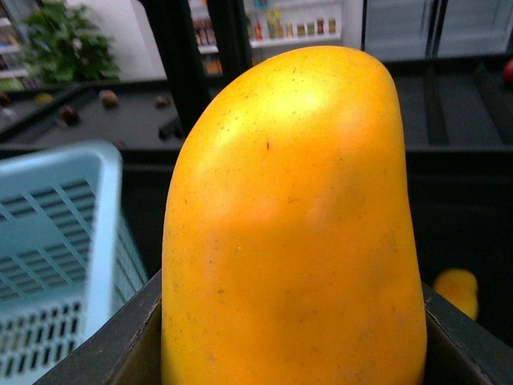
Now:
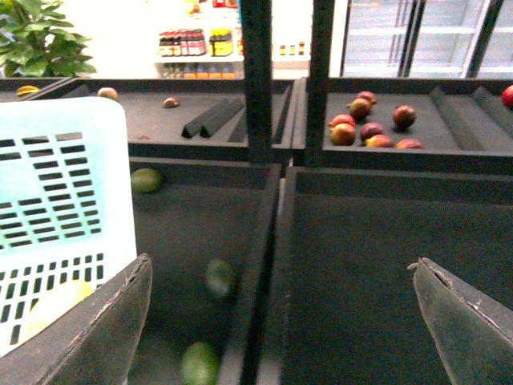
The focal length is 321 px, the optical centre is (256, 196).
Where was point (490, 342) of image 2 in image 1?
on the gripper
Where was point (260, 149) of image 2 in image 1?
hidden
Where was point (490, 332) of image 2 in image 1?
on the gripper
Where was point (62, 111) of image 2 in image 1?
[63, 162]
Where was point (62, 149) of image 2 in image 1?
[69, 195]
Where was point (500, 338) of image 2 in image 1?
on the gripper
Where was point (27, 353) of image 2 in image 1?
on the gripper
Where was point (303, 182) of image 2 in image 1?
hidden
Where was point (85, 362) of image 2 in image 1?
on the gripper
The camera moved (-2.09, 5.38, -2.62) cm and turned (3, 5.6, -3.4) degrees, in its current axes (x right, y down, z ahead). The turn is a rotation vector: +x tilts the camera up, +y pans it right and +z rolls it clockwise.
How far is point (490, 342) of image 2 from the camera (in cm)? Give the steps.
Same point in image 1: it moves with the camera, so can't triangulate
Estimated depth ≈ 7.1 cm
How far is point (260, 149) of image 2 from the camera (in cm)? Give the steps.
Same point in image 1: hidden, so can't triangulate
Estimated depth ≈ 81.6 cm
